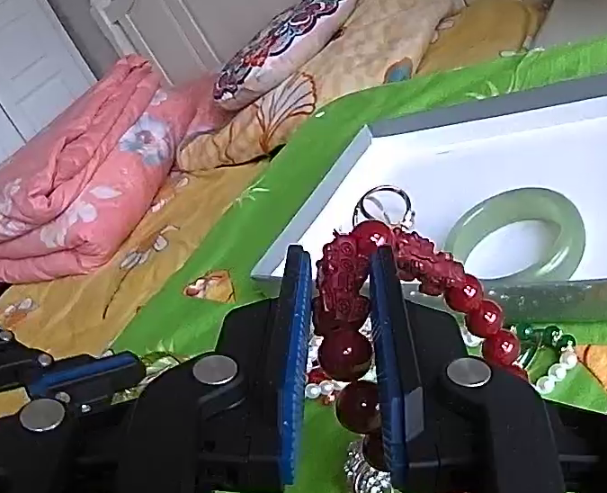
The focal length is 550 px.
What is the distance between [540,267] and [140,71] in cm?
125.9

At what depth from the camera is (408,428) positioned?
73mm

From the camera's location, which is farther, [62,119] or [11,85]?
[11,85]

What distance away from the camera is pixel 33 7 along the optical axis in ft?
6.636

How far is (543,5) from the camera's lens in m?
0.906

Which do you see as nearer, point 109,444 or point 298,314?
point 109,444

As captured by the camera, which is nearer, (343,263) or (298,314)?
(298,314)

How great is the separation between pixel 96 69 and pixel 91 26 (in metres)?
0.233

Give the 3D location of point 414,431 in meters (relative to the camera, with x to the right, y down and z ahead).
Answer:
(0.015, 0.026, 0.073)

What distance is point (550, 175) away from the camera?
1.009 ft

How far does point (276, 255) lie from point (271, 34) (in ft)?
2.759

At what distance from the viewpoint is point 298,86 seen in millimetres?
978

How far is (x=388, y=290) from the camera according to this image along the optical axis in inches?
4.05

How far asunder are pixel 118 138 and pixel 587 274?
1.126 metres

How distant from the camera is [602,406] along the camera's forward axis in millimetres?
191

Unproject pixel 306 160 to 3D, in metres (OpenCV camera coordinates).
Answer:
(0.003, -0.082, 0.525)

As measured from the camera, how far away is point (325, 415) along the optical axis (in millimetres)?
274
